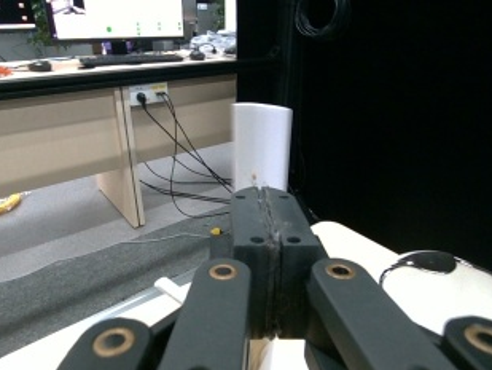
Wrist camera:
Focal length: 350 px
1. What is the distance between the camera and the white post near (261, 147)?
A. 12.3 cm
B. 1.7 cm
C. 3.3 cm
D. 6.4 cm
A.
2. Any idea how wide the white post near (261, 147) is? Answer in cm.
2.1 cm
